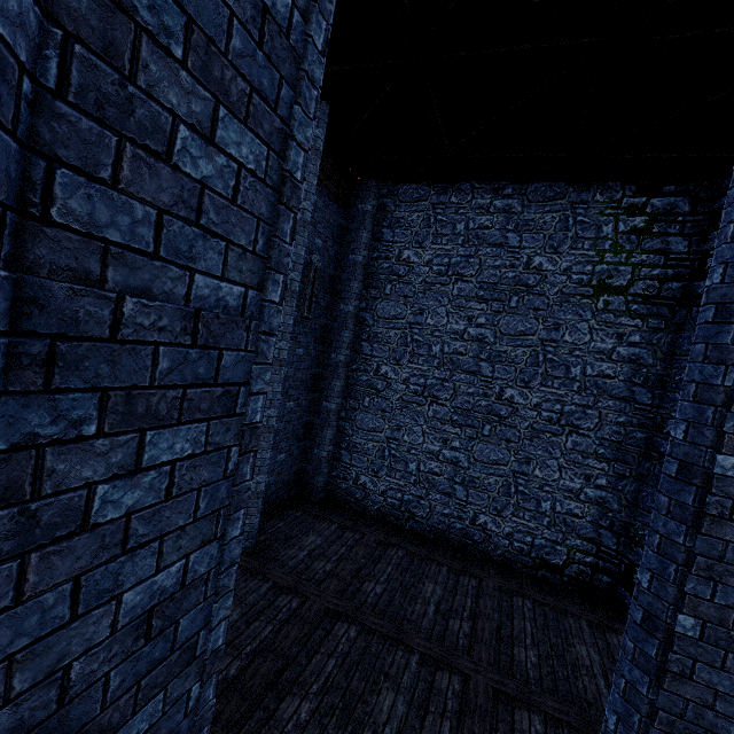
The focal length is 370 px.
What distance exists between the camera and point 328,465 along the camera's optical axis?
11.3 meters

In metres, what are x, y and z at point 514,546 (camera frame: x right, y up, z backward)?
(3.84, -4.68, -9.56)

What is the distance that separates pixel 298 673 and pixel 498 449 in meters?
6.65

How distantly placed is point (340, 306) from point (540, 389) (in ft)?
19.7

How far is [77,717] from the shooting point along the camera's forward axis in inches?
61.2

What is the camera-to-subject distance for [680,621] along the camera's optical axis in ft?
11.0

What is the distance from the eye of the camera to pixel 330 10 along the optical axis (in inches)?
86.1

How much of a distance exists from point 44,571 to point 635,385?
34.4ft

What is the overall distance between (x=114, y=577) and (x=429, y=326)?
31.3 feet

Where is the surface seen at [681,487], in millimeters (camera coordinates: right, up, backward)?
(2955, -1136, -3445)

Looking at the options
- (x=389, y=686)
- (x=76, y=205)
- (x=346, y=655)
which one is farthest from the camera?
(x=346, y=655)

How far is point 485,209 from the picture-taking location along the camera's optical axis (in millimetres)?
9922

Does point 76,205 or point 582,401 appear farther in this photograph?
point 582,401

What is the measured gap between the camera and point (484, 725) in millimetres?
5172

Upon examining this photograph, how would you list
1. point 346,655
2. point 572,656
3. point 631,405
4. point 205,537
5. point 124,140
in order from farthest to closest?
point 631,405, point 572,656, point 346,655, point 205,537, point 124,140

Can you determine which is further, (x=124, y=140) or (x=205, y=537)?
(x=205, y=537)

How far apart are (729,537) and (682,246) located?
770cm

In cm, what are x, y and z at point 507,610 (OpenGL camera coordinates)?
(298, -518, -780)

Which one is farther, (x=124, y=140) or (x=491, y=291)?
(x=491, y=291)

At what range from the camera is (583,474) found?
902cm

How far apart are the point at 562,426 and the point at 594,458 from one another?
1.01 metres

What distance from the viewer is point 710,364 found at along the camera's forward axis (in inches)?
133

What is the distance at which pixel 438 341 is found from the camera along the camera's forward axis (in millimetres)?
10336
